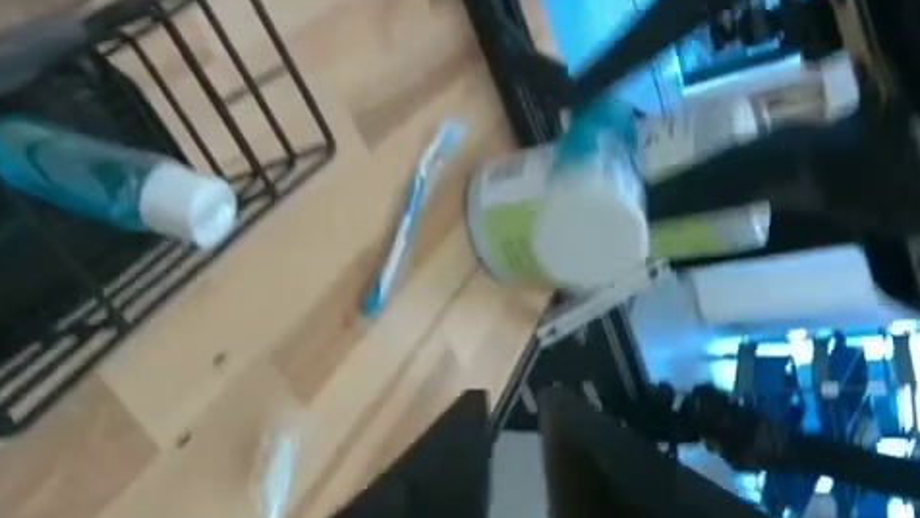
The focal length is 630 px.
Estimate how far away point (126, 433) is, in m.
0.263
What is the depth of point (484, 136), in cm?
55.8
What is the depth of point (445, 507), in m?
0.064
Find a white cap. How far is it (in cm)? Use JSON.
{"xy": [186, 201], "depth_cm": 19.6}
